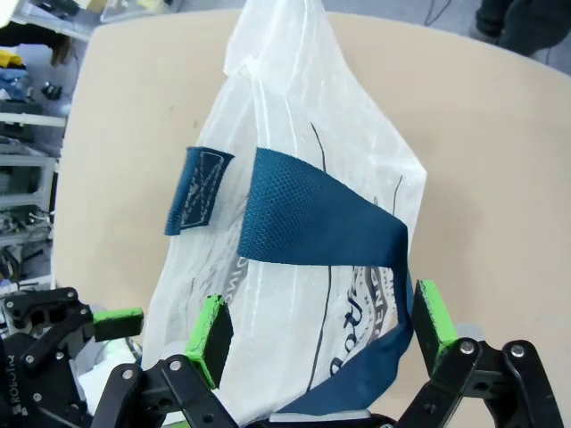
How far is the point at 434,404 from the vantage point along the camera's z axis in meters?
0.062

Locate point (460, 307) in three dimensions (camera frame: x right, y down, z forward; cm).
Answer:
(21.3, 10.0, 33.7)

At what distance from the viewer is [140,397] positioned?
78 millimetres

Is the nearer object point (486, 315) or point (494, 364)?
point (494, 364)

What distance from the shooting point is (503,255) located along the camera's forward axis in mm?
314

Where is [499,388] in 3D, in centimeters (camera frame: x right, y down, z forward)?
(6.5, 4.9, 7.2)

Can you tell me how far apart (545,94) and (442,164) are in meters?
0.172

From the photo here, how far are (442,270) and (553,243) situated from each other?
14.7 centimetres

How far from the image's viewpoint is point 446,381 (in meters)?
0.067

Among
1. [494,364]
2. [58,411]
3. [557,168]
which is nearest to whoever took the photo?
[494,364]

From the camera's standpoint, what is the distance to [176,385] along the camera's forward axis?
0.077 metres

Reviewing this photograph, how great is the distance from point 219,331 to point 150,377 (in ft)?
0.106

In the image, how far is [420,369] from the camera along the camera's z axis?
35.2cm

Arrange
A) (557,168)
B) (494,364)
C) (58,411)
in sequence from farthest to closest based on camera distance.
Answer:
(557,168), (58,411), (494,364)

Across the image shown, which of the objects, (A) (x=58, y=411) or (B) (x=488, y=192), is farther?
(B) (x=488, y=192)

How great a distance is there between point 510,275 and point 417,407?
34.3cm

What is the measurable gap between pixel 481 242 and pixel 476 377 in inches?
12.14

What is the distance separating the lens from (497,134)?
312 mm

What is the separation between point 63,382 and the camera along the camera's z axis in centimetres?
12.6

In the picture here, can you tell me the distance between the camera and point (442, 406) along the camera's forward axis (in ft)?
0.198

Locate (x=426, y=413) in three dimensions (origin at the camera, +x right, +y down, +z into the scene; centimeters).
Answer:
(3.3, 4.3, 6.0)

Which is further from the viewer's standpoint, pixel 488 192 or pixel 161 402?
pixel 488 192

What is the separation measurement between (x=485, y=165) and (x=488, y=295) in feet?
0.499
